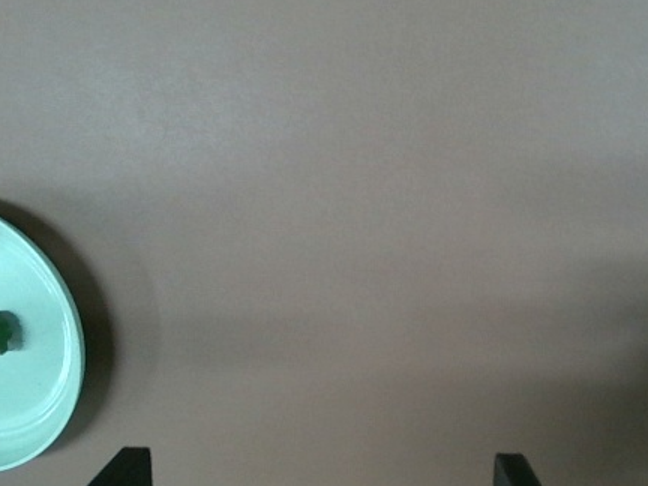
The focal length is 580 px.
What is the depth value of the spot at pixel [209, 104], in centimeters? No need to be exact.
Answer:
It's roughly 37 centimeters from the lens.
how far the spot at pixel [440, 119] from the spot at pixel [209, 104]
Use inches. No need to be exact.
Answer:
It comes to 6 inches.
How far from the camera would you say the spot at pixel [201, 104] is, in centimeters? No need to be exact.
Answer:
It's about 37 centimeters away.
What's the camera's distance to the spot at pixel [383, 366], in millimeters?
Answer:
The camera is 381 millimeters from the spot at pixel [383, 366].
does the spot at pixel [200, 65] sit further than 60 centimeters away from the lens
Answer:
No
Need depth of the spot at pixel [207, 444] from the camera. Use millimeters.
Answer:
415 millimeters, roughly.
